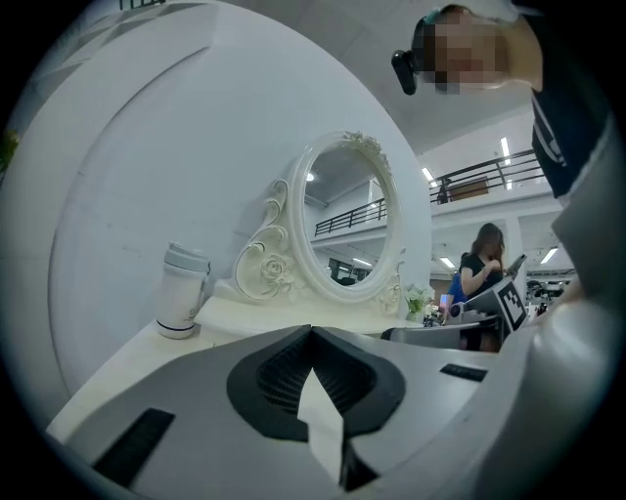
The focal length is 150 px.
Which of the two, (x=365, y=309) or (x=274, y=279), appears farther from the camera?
(x=365, y=309)

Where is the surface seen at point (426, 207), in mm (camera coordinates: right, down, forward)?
(950, -356, 1033)

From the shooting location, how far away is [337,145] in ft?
1.623

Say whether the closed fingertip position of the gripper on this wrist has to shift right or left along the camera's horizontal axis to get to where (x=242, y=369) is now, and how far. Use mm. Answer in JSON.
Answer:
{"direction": "left", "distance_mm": 37}

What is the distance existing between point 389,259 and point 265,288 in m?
0.518

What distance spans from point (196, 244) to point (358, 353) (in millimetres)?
411

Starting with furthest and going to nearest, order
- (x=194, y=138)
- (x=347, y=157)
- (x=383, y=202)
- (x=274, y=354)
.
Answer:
(x=383, y=202), (x=347, y=157), (x=194, y=138), (x=274, y=354)

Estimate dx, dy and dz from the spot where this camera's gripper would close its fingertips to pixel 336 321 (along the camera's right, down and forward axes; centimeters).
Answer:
(5.8, 15.0, 27.8)

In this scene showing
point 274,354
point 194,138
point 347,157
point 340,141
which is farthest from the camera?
point 347,157

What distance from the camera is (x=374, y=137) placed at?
0.717m

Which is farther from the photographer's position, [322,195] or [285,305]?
[322,195]

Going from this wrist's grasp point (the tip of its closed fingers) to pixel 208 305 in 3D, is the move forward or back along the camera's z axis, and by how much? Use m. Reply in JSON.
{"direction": "forward", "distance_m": 0.126}

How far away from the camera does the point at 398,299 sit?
589 mm

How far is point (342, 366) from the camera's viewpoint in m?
0.064

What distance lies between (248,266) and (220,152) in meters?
0.350

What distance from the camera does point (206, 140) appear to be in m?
0.325

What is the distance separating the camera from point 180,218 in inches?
11.66

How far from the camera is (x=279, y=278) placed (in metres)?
0.347

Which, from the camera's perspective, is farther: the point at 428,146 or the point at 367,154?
the point at 428,146

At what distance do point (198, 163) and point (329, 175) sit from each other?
436mm

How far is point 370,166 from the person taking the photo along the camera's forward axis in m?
0.630

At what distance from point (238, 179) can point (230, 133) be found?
17.6 cm

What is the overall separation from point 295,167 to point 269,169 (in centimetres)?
8.8

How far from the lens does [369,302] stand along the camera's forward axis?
507 millimetres

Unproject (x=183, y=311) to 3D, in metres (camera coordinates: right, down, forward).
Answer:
(-0.245, 0.116, 0.213)

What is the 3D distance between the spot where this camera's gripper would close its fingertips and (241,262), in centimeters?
27.3

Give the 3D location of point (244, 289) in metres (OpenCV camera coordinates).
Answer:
(-0.161, 0.092, 0.317)
